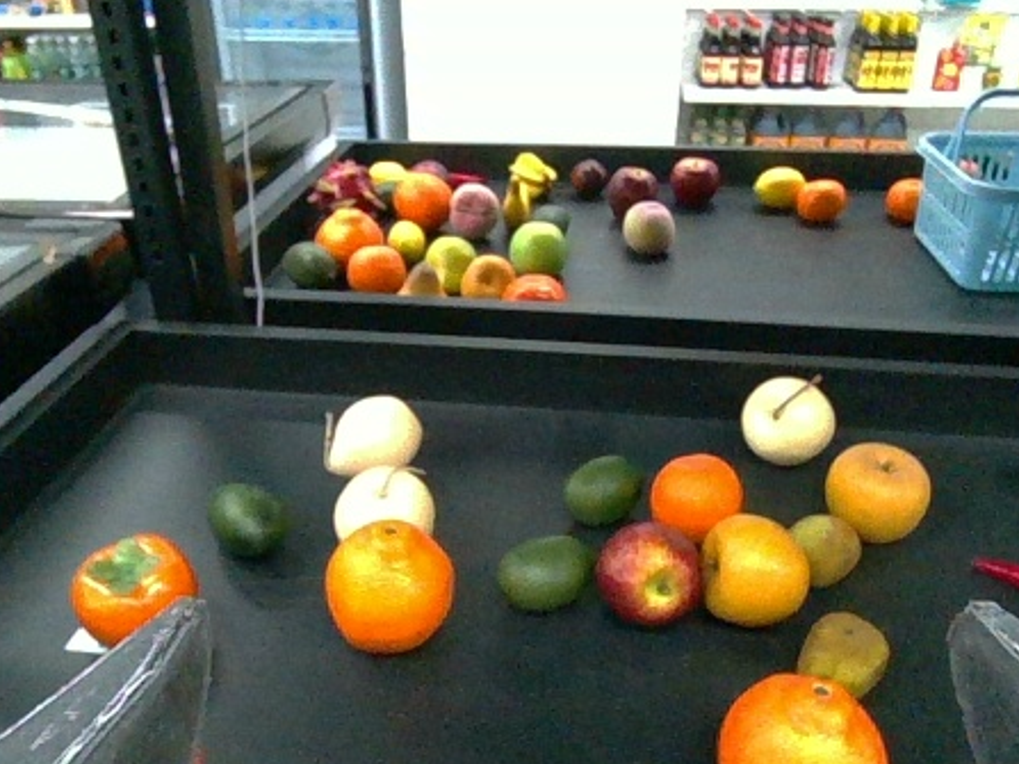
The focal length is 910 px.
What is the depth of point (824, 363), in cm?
95.6
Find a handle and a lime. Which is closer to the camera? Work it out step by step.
Handle: pixel (951, 147), depth: about 142.8 cm
Lime: pixel (602, 489), depth: about 81.6 cm
Comparison: 81.6 < 142.8
Answer: lime
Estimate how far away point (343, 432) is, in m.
0.870
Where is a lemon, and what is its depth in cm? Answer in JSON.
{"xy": [780, 185], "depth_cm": 159.2}
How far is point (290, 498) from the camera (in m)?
0.872
